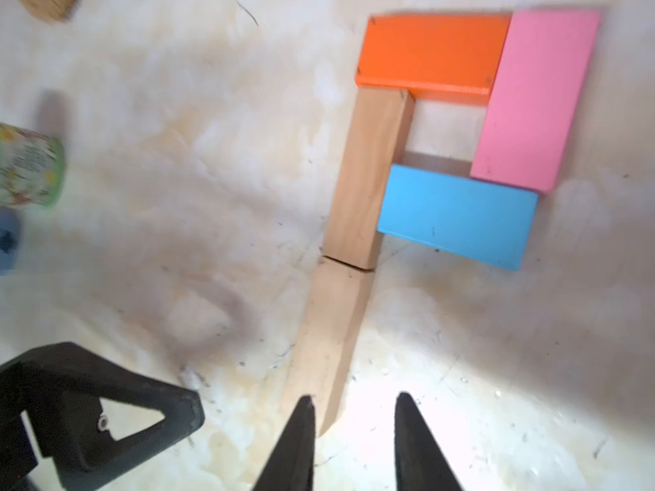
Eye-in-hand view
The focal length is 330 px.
up-down alignment to the light blue block at x=459, y=213, tool frame (cm; use signs: + is down): -4
lateral correction for the light pink block at x=534, y=96: right
the matte orange block at x=429, y=53 lateral side: right
the light blue block at x=459, y=213 lateral displacement (cm; positive means right): 4
